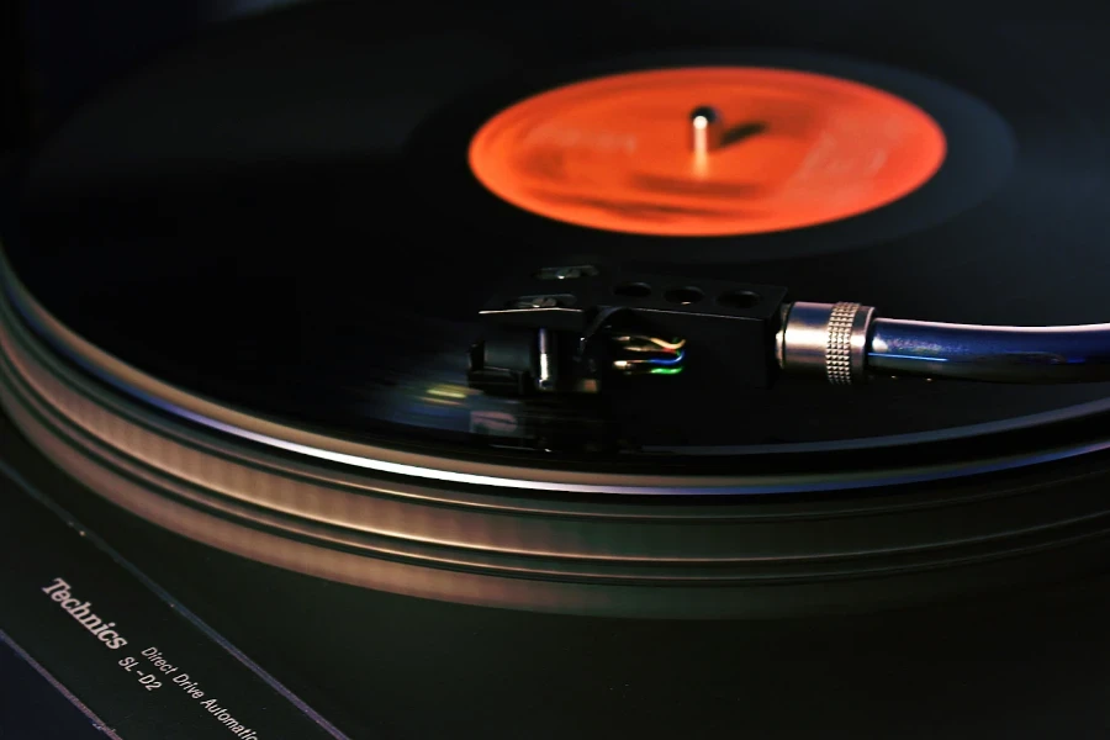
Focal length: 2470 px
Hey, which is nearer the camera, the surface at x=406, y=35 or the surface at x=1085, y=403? surface at x=1085, y=403
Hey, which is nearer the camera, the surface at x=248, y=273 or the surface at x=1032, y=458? surface at x=1032, y=458
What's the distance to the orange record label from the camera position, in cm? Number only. 51.5
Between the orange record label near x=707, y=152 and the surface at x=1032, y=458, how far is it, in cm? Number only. 15.1
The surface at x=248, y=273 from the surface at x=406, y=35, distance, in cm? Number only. 14.2
